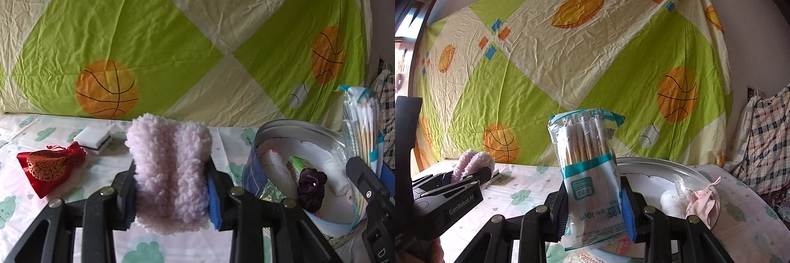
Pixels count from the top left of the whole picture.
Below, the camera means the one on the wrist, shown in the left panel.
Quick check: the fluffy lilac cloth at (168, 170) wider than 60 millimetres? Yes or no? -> no
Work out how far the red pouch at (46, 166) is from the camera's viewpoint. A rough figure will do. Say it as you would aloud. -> two hundred eight millimetres
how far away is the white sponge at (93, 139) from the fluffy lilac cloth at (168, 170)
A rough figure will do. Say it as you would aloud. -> two hundred fifty millimetres
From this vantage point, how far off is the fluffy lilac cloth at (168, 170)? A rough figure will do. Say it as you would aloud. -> ninety-three millimetres
